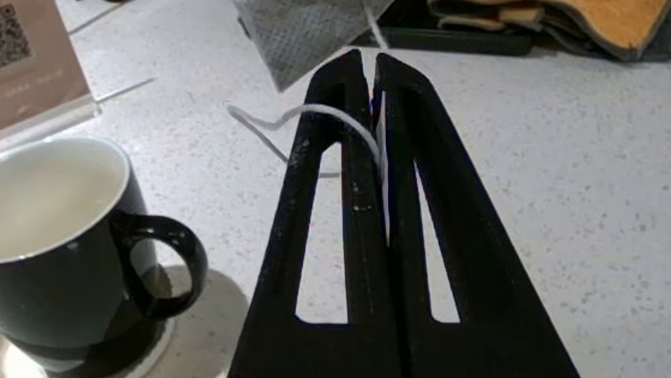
What's the z-distance of pixel <44, 239> from the camera?
0.374 metres
Tell me: pixel <48, 265> or pixel <318, 363>, which is nearer the camera?
Pixel <318, 363>
Tell me if pixel <280, 361> is beyond 0.2 metres from the camera. (yes/no)
No
What's the distance from my viewpoint to pixel <604, 340>?
0.373 metres
How far away does pixel <86, 307> sit from the point where this was shot?
0.361 metres
Depth to pixel <144, 312>, please.
0.390 metres
